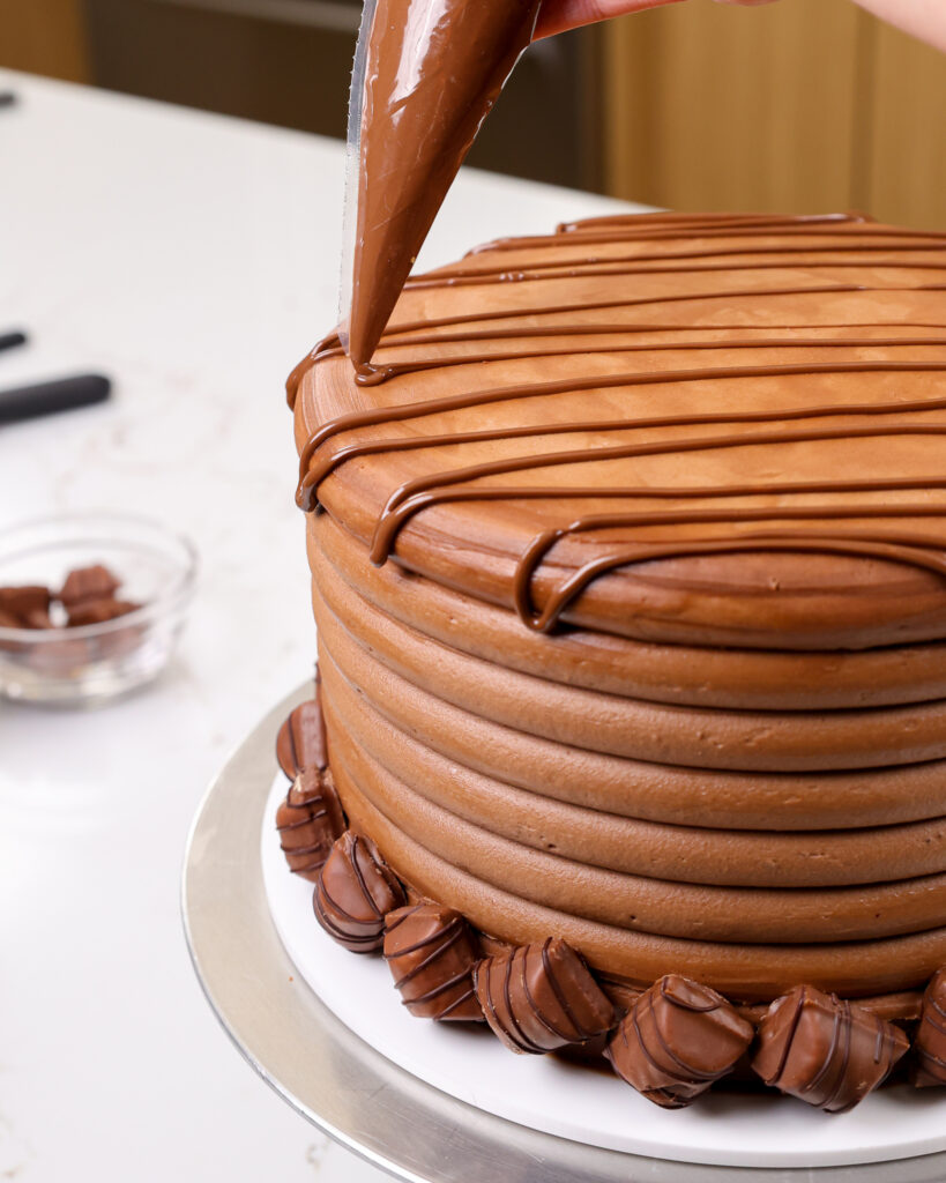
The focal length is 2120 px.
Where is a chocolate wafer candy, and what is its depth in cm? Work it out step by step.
Position in the image: (826, 1049)
Edges: (759, 1038), (896, 1062)
Apparent size = √((896 - 759)² + (1062 - 1038)²) = 139 px
Physical size ≈ 3.0 cm
Distance from the camera = focal length · physical size / apparent size = 2120 · 3.0 / 139 = 45.8 cm
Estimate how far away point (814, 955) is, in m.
0.466
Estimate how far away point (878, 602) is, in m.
0.425
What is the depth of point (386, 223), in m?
0.501
